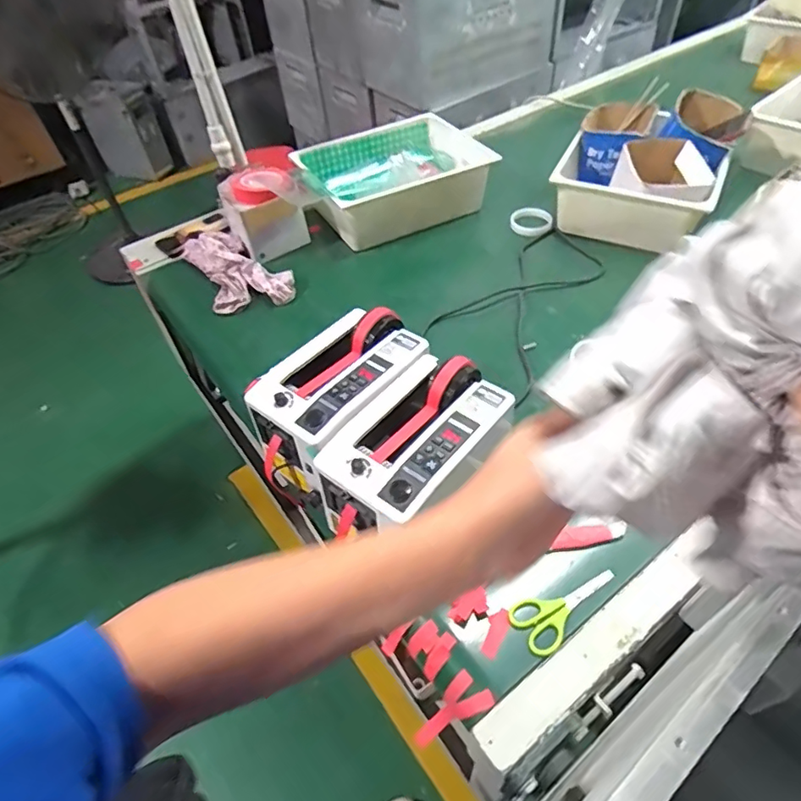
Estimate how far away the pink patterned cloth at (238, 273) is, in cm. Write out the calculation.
Edges: (182, 245), (294, 298)
Physical size across the view ≈ 24.1 cm
Size in pixels = √((294 - 182)² + (298 - 245)²) = 124 px
Focal length ≈ 540 px
Depth = focal length · physical size / size in pixels = 540 · 24.1 / 124 = 105.0 cm
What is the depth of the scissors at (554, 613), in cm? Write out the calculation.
Edges: (527, 639), (614, 574)
Physical size across the view ≈ 12.0 cm
Size in pixels = √((614 - 527)² + (639 - 574)²) = 109 px
Depth = focal length · physical size / size in pixels = 540 · 12.0 / 109 = 59.4 cm
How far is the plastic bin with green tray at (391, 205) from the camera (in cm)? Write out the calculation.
Edges: (317, 211), (496, 152)
Physical size across the view ≈ 41.6 cm
Size in pixels = √((496 - 317)² + (211 - 152)²) = 188 px
Depth = focal length · physical size / size in pixels = 540 · 41.6 / 188 = 119.5 cm
